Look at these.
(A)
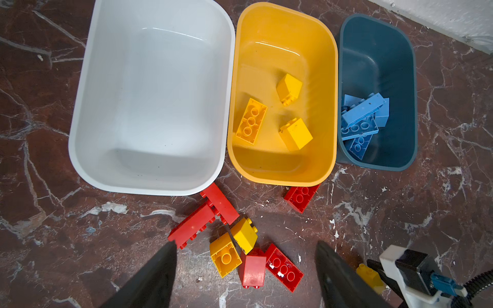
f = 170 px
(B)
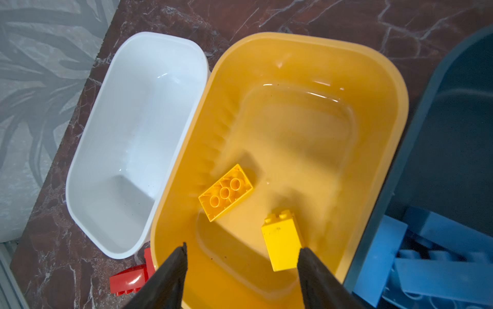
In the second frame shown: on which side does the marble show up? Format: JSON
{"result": "left"}
